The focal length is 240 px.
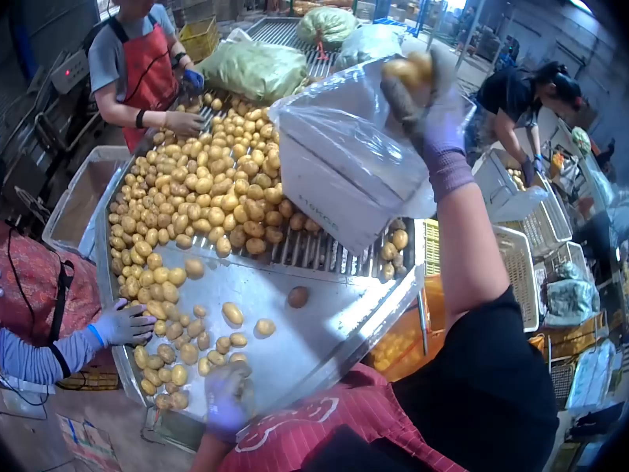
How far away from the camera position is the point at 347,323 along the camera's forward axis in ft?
1.807

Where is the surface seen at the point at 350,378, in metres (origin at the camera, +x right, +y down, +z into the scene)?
(0.082, 0.312, 0.461)

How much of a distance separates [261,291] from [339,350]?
0.231 m

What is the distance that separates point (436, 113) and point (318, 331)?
0.496 metres

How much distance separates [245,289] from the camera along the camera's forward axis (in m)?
0.563

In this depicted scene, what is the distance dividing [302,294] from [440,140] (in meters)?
0.422

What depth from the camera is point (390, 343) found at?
3.256 ft

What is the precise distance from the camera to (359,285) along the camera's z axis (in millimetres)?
591

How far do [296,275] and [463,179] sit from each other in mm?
447

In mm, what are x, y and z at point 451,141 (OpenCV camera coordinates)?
(148, -99, 216)

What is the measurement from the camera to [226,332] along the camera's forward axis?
51.8 centimetres

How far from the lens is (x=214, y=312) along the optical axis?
53.3cm

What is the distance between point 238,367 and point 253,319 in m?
0.171

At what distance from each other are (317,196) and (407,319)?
913 millimetres

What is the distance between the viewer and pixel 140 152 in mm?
731

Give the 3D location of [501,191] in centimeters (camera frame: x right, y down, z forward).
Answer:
(90.1, -20.2, 89.0)

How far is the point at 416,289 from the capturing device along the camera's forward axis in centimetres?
55.4

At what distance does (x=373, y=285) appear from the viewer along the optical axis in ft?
1.944
